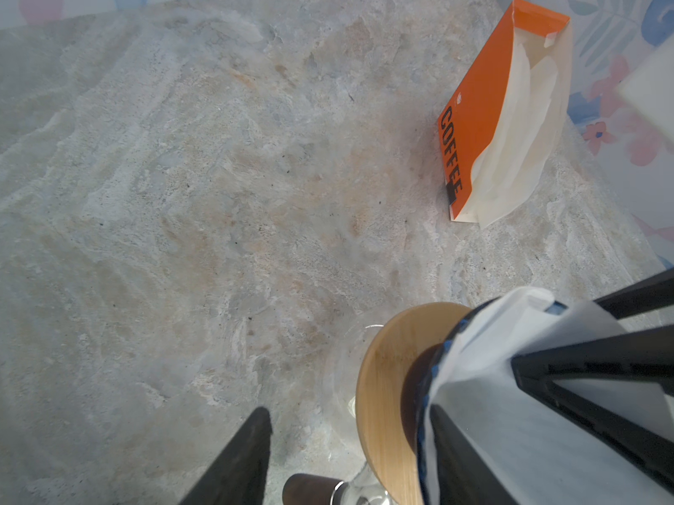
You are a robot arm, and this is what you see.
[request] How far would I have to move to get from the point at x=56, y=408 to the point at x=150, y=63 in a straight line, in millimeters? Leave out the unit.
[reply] 286
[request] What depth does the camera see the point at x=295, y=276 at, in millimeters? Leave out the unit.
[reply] 265
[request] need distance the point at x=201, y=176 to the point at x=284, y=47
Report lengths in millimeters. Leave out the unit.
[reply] 171
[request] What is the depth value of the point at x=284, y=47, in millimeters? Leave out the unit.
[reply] 323
